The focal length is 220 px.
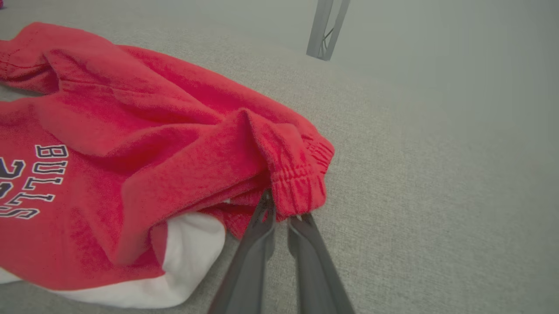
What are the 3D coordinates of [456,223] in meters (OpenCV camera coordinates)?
(0.142, 0.053, 0.168)

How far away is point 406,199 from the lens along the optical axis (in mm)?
173

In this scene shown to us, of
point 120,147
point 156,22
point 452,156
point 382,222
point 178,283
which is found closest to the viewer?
point 178,283

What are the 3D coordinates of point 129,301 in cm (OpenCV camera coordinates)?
(-7.0, 6.9, 9.9)

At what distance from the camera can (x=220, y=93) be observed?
6.20 inches

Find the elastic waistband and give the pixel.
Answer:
[301,174]

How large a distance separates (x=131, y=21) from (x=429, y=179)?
1.384 ft

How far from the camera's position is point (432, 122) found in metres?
0.272

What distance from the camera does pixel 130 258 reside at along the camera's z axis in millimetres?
105

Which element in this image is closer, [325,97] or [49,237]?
[49,237]

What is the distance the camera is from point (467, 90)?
0.545 metres

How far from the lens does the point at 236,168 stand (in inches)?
3.72

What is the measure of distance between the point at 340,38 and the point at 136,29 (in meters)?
0.471

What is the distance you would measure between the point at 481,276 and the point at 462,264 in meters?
0.015

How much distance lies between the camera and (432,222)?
163 millimetres

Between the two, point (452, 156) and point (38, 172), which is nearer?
point (38, 172)

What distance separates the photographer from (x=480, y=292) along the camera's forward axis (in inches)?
5.34

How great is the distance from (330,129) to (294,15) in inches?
18.26
